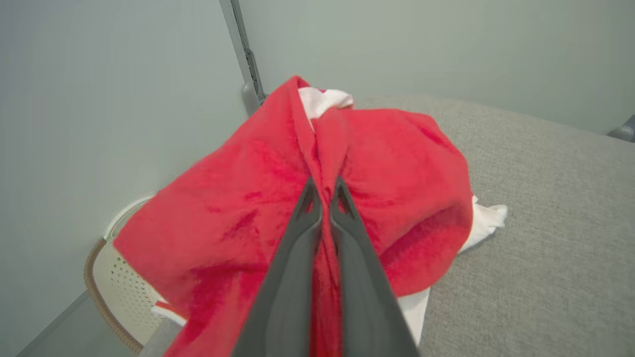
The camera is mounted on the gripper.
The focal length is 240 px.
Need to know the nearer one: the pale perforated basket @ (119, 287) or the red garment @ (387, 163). The red garment is closer to the camera.
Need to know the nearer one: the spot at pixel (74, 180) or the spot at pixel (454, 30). The spot at pixel (74, 180) is closer to the camera.
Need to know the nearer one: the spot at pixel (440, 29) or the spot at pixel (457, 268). The spot at pixel (457, 268) is closer to the camera.
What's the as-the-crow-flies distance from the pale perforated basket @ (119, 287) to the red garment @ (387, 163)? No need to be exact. I get 0.53 meters.
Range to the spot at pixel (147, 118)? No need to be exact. Approximately 0.43 meters.
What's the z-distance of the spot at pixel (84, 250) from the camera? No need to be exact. The spot at pixel (84, 250) sits about 0.41 meters away.
